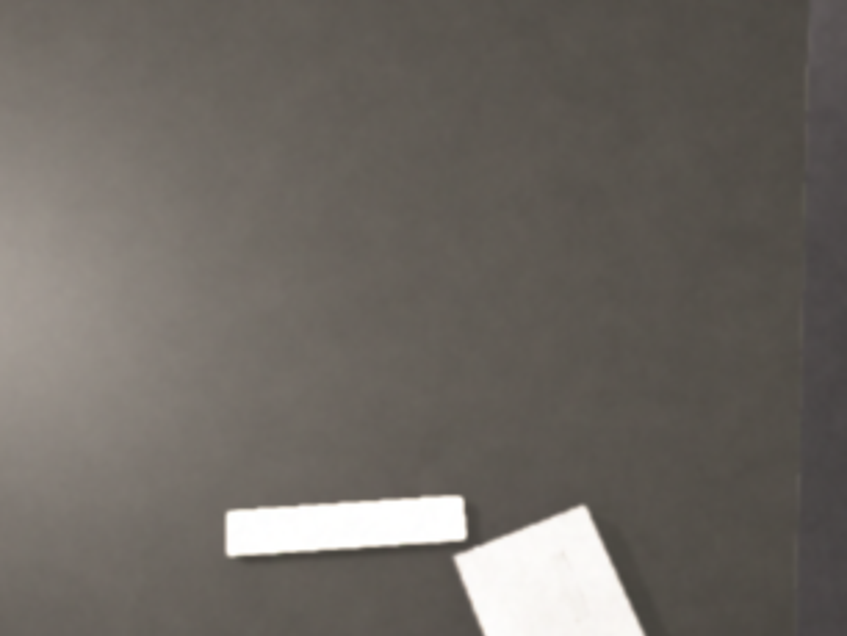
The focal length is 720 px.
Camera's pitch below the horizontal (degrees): 71
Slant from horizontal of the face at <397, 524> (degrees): 0
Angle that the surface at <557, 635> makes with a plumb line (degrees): 90
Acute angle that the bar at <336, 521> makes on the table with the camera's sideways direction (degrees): 5
